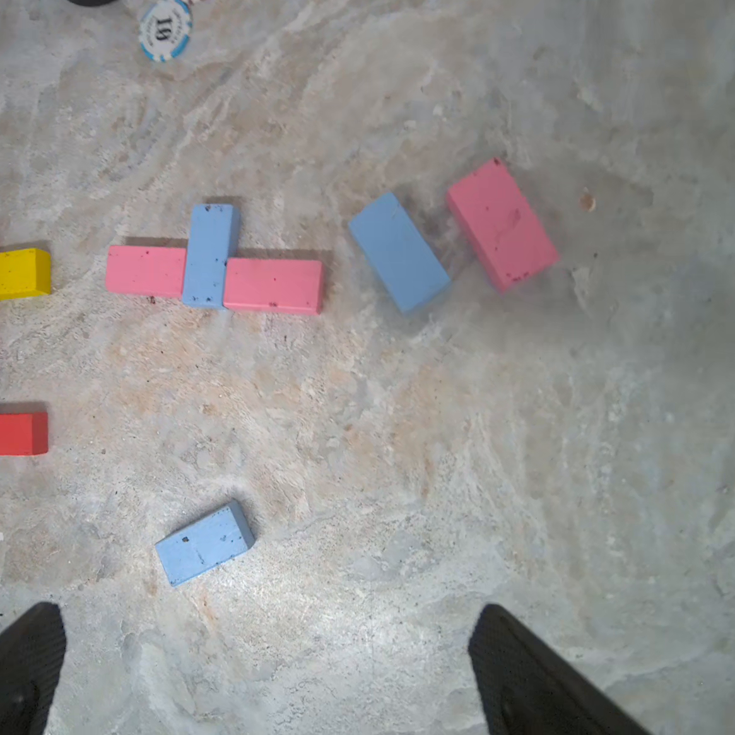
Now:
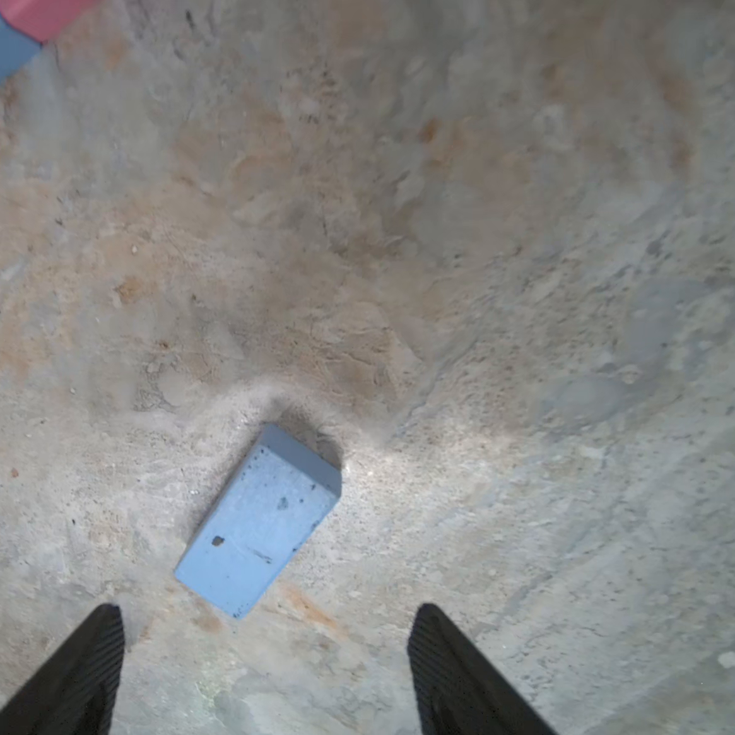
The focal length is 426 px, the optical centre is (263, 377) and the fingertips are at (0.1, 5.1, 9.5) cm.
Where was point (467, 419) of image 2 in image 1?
[317, 548]
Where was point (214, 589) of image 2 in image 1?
[170, 563]
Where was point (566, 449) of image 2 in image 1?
[351, 586]
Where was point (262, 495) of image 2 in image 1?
[216, 528]
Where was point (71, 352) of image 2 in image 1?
[168, 417]
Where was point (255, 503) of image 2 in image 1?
[211, 530]
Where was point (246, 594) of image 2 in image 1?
[183, 575]
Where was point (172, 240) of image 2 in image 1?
[237, 402]
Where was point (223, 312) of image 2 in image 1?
[241, 442]
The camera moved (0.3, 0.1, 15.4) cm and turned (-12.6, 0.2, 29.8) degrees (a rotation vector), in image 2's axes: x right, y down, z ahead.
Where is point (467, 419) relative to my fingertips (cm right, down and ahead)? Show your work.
Match in image 1: (317, 548)
Lens distortion: small, but non-square pixels can throw off triangulation
Estimated depth ≈ 12.5 cm
Right of the camera = (x − centre x) × depth / focal length = (467 − 263) × 12.5 / 426 = 6.0 cm
Down from the camera = (y − centre y) × depth / focal length = (419 − 377) × 12.5 / 426 = 1.2 cm
Offset = (right, down, depth) − fingertips = (6.0, 1.2, 12.5) − (0.1, 5.1, 9.5) = (5.9, -3.9, 3.0) cm
Is that point where the fingertips would close? no
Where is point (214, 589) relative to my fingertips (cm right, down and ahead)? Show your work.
Match in image 1: (170, 563)
Lens distortion: small
Without the rotation = (170, 563) rotated by (12.6, -0.2, -29.8) degrees = (250, 483)
Disparity in y = 483 − 589 = -106 px
Pixels from centre = 483 − 377 = 106 px
Depth = (focal length × move down − pixels from centre × move ahead) / disparity = (426 × 0.1 − 106 × 15.4) / (-106) = (42.6 − 1632.4) / (-106) = -1589.8 / (-106) = 15.0 cm
Right of the camera ≈ -1.7 cm
Down from the camera ≈ 6.9 cm
Offset = (right, down, depth) − fingertips = (-1.7, 6.9, 15.0) − (0.1, 5.1, 9.5) = (-1.8, 1.8, 5.5) cm
Is that point where the fingertips would close? no
